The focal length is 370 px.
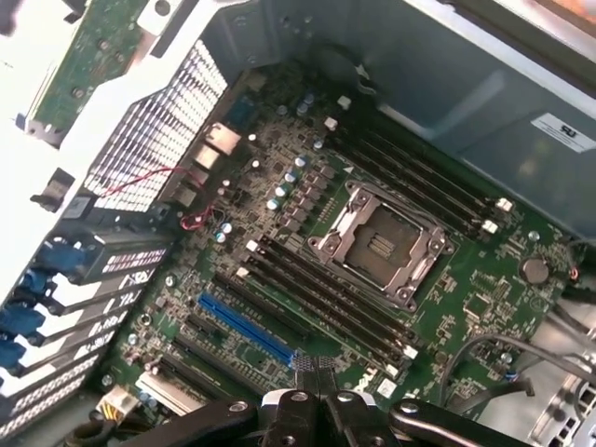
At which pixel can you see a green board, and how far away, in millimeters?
(94,56), 273 millimeters

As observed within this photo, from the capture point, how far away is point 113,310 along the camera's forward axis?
27.3 centimetres

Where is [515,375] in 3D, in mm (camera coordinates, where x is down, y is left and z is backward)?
(112, -165, -275)

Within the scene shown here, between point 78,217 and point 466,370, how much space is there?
298 millimetres

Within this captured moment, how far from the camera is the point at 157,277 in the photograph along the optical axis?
311 mm

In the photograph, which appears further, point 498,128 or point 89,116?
point 498,128

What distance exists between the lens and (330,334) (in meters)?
0.274

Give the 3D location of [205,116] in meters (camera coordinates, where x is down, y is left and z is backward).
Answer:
(-0.081, 0.067, -0.268)

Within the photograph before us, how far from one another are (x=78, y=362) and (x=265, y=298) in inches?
5.79

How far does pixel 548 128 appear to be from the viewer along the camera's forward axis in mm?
193

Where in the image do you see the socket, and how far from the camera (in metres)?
[377, 246], 0.300 metres

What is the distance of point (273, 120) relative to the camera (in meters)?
0.308

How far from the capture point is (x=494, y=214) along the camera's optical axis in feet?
0.934

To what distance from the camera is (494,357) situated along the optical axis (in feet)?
0.969

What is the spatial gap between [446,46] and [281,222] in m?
0.174

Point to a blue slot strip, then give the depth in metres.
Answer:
[247,330], 0.298 metres

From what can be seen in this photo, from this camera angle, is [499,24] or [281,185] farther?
[281,185]

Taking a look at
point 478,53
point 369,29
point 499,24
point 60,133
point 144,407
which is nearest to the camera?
point 499,24

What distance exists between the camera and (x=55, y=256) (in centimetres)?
18.7

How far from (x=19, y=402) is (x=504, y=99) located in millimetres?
329
